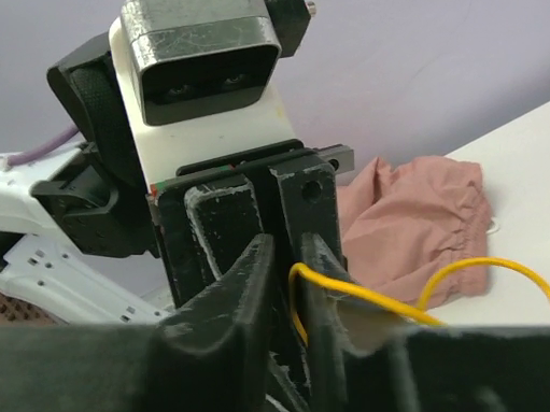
camera to pixel column 261, row 24 distance pls
Measure in millimetres. No need to be exact. -> 135 millimetres.
Estimate the camera's range to pixel column 372, row 28. Measure in millimetres. No need to be exact. -> 682 millimetres.
Taking pixel column 481, row 283 as the reference, how far behind it is pixel column 421, row 9 in depth? Measure in millimetres. No need to be exact. -> 132 millimetres.
Between pixel column 203, row 136 and pixel column 412, row 287, which is further from where the shot was taken? -> Pixel column 412, row 287.
Find the distance between pixel column 64, row 126 and the camera. Measure in millimetres. No need to be exact. -> 653 millimetres.
Taking depth into account, what's the distance between pixel column 261, row 24 and pixel column 412, row 287? Measure in millimetres. No need to be exact. -> 488 millimetres.
what is distance between pixel column 64, row 126 and pixel column 372, row 28
Measure in millimetres. No need to be exact. -> 469 millimetres.
how far is it pixel column 481, row 283 to pixel column 203, row 136
Measure in millimetres. No need to be exact. -> 483 millimetres.
